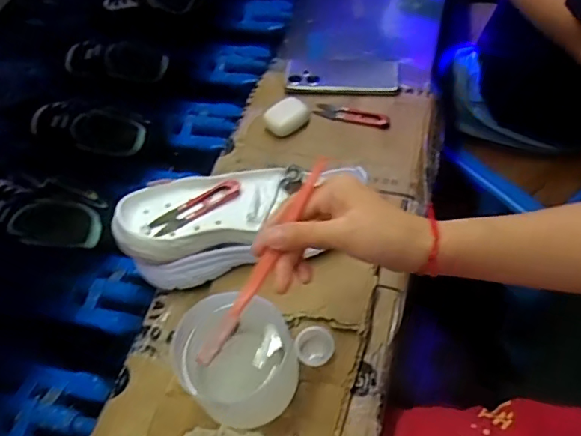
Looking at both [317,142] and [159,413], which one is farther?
[317,142]

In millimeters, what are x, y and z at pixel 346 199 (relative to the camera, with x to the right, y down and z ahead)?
(40, -13, 367)

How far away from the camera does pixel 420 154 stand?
63.3 cm

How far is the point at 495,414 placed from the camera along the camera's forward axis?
0.511 m

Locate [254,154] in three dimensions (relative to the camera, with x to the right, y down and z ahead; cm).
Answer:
(-4.5, -8.0, 65.6)

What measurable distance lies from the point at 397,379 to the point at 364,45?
2.616ft

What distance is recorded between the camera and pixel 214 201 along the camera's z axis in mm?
540

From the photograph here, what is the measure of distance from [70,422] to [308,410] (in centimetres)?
23.8

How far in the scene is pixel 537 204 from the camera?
82.7cm

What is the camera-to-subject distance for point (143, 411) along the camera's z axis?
0.476 metres

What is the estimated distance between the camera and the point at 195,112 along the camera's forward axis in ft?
2.585

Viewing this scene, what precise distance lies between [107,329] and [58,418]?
0.099 metres

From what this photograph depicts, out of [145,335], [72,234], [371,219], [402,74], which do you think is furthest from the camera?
[402,74]

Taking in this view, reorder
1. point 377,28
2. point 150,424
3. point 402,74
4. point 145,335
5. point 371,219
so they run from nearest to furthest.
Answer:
point 371,219, point 150,424, point 145,335, point 402,74, point 377,28

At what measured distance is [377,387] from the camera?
0.471 metres

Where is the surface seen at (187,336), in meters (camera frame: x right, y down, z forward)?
(-0.083, 0.096, 0.423)

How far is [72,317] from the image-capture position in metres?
0.595

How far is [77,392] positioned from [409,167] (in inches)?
17.37

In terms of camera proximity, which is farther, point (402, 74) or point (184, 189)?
point (402, 74)

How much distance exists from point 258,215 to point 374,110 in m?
0.249

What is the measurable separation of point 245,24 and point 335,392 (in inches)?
27.54

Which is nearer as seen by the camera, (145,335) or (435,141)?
(145,335)

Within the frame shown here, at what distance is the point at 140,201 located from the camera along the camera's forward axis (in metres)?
0.529
